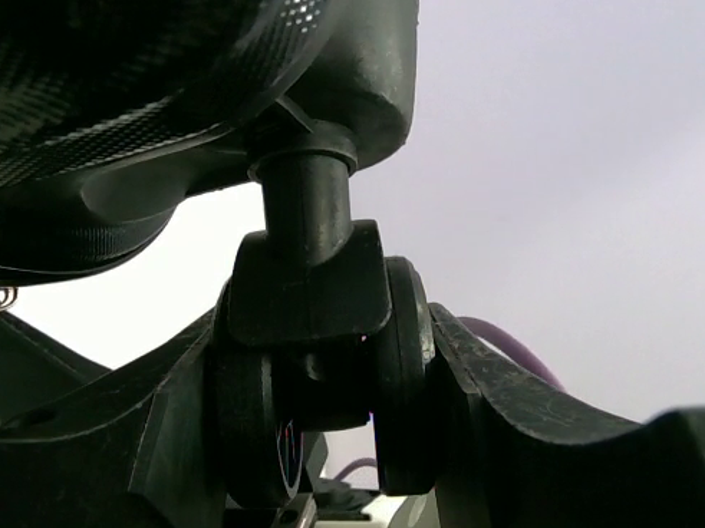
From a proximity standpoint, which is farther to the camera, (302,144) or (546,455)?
(302,144)

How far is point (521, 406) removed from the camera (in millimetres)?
80

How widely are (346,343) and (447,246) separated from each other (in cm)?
61.4

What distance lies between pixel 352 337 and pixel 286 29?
0.058m

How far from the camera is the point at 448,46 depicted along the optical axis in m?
0.726

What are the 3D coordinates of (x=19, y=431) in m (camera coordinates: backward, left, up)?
(-0.068, 0.041, -0.021)

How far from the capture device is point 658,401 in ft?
2.153

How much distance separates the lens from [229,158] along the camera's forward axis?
13.1 centimetres

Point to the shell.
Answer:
(109, 32)

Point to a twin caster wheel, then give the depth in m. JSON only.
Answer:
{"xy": [316, 376], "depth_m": 0.119}

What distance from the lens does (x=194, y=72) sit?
0.078 meters

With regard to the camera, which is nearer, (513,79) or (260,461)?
(260,461)

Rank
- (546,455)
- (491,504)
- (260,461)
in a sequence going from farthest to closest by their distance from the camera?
1. (260,461)
2. (491,504)
3. (546,455)

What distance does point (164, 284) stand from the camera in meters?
0.444

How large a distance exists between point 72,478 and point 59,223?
96 millimetres

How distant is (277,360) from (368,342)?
0.75 inches

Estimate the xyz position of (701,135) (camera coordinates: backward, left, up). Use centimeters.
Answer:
(-65.2, -41.2, 15.2)

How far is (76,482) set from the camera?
6.1 centimetres

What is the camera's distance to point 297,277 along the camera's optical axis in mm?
116
